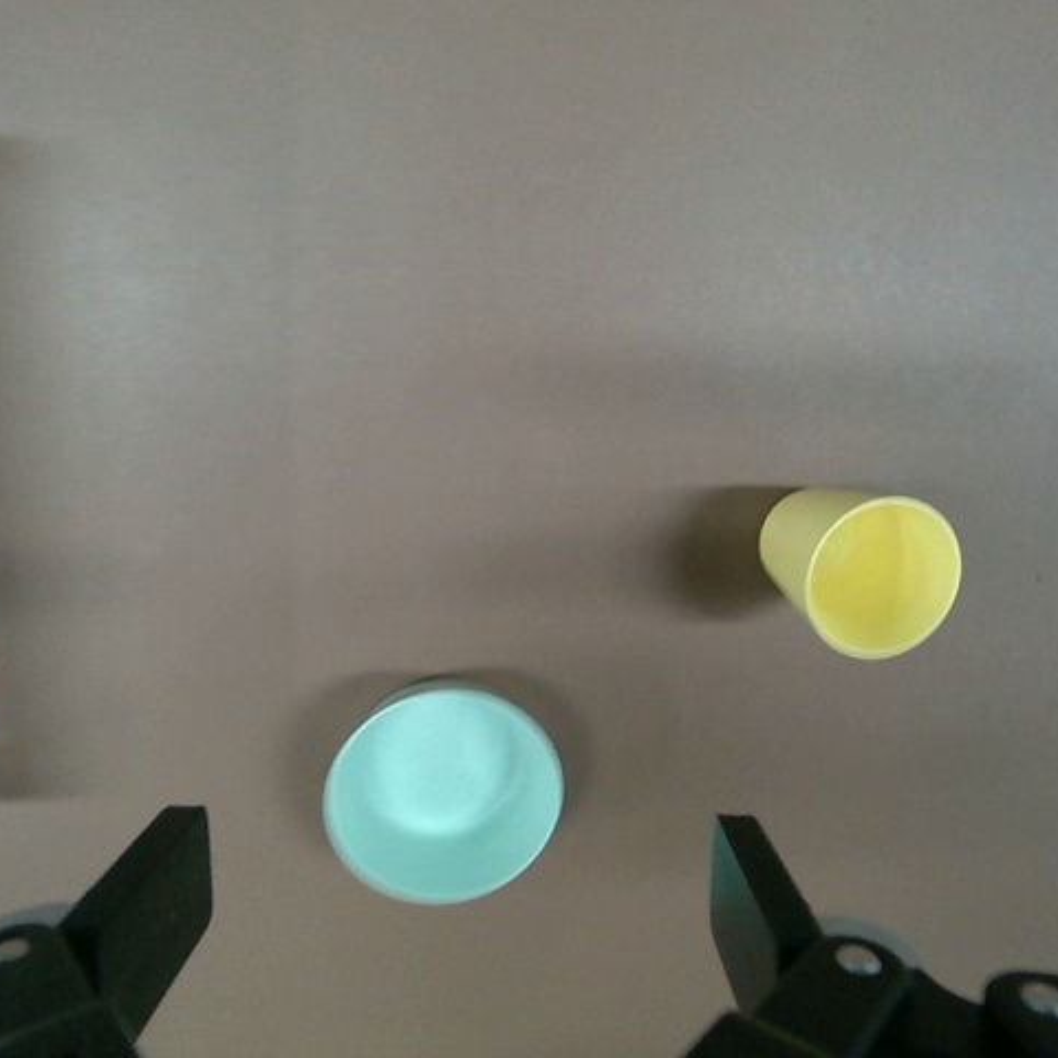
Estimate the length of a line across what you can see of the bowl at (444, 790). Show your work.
Physical span ≈ 11.4 cm
Opposite edges: (366, 719), (521, 873)
Span in the image = √((521 - 366)² + (873 - 719)²) = 218 px
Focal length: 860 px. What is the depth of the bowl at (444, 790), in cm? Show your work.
Distance = focal length · physical span / span in the image = 860 · 11.4 / 218 = 45.0 cm
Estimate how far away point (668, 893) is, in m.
0.507
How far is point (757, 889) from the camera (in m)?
0.123
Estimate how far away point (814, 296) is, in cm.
43.5
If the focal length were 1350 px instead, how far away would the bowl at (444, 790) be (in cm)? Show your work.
Distance = focal length · physical span / span in the image = 1350 · 11.4 / 218 = 70.6 cm
